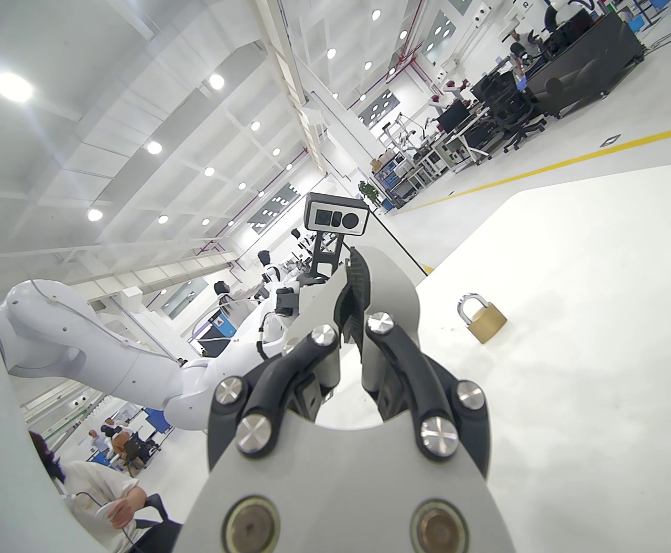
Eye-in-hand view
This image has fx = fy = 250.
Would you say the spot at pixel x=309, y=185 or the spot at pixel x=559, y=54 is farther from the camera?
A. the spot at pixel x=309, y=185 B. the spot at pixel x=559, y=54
A. the spot at pixel x=309, y=185

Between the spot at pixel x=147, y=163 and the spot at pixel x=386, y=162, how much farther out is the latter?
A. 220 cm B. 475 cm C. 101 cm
A. 220 cm

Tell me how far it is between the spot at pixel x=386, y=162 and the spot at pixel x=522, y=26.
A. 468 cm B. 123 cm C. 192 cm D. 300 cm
D. 300 cm

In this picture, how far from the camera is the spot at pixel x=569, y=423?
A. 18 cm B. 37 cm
A. 18 cm

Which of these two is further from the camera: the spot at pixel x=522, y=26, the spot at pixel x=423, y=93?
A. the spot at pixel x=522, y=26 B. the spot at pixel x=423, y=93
B. the spot at pixel x=423, y=93

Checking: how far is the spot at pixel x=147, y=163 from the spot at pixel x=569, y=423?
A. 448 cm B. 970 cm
A. 448 cm

